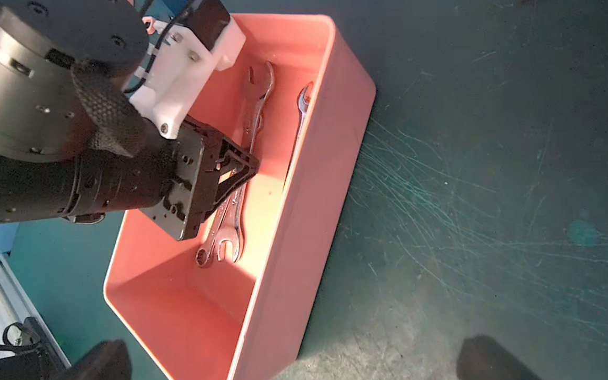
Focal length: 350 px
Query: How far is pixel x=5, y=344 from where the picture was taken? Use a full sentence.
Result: Pixel x=5, y=344 appears at a camera distance of 0.516 metres.
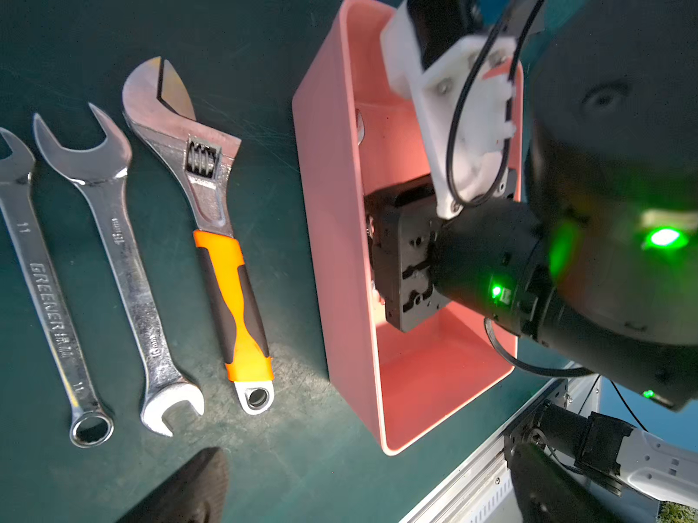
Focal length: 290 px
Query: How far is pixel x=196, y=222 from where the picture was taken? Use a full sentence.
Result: Pixel x=196, y=222 appears at a camera distance of 0.185 metres.
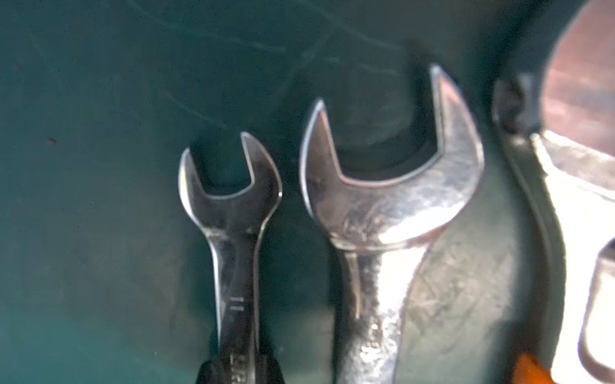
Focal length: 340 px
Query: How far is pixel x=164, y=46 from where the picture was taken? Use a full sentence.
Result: Pixel x=164, y=46 appears at a camera distance of 0.063 metres.
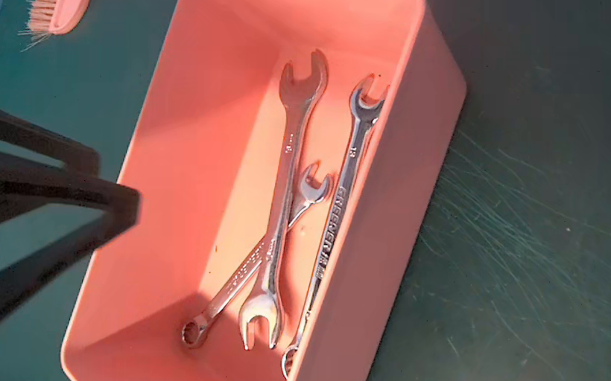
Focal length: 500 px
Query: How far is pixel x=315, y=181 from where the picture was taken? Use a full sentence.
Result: Pixel x=315, y=181 appears at a camera distance of 0.311 metres.
